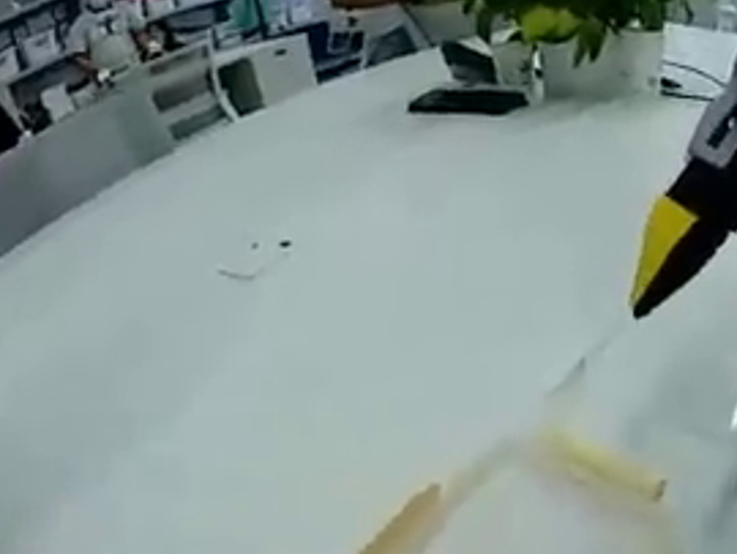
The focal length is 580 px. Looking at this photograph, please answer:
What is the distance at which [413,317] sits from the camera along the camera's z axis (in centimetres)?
37.8

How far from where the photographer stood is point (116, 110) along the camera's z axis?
1.015 metres

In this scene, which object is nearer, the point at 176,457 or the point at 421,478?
the point at 421,478

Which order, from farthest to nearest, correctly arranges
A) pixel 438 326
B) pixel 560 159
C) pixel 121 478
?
1. pixel 560 159
2. pixel 438 326
3. pixel 121 478

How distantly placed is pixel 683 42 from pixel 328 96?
92.0cm

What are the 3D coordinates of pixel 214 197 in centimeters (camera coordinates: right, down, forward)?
(-19.2, -10.6, 70.9)

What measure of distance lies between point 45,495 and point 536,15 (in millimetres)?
758

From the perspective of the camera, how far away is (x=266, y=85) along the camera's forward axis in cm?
318.9

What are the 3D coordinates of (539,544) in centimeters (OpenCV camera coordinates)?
(7.1, 11.0, 21.6)

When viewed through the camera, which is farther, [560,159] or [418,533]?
[560,159]

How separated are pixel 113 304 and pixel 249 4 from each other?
4191 mm

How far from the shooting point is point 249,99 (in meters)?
3.217

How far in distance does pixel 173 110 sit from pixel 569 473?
3.067 meters

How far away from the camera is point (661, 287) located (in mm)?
207

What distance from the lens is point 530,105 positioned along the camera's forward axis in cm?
79.1

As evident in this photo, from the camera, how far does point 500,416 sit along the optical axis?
28.6 centimetres

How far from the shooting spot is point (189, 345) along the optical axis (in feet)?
1.376
